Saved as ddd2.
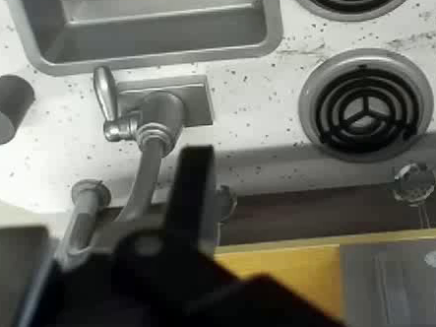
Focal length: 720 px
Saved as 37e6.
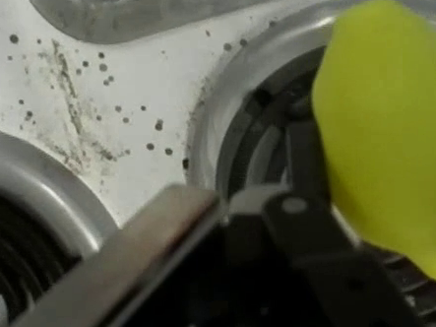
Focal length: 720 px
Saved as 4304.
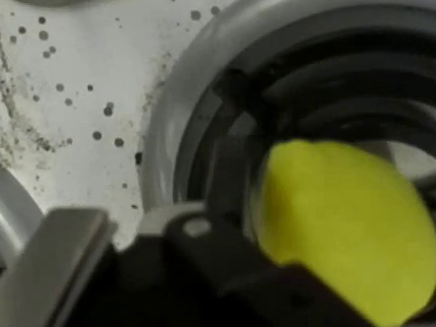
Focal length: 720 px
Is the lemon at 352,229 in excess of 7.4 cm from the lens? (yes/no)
yes
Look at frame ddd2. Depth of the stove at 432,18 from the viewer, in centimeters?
63.8 cm
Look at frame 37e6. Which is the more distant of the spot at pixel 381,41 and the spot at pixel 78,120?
the spot at pixel 78,120
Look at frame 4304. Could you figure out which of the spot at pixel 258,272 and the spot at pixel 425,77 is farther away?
the spot at pixel 425,77
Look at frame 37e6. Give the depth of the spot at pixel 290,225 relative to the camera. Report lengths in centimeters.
12.0 cm
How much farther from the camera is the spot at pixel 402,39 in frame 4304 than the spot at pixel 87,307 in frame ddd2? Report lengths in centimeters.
6.0 cm
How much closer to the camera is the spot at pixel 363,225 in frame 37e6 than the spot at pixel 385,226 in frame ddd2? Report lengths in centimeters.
58.1 cm
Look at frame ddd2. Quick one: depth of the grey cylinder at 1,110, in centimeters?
68.4 cm
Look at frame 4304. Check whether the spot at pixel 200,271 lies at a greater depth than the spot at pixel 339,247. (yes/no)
no
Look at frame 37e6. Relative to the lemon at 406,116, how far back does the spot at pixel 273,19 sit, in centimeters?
9.6 cm
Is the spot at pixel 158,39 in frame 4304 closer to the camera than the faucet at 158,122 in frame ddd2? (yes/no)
yes
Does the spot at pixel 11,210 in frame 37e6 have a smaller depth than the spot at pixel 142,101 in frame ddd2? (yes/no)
yes
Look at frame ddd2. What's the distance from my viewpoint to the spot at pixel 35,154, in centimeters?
78.0 cm
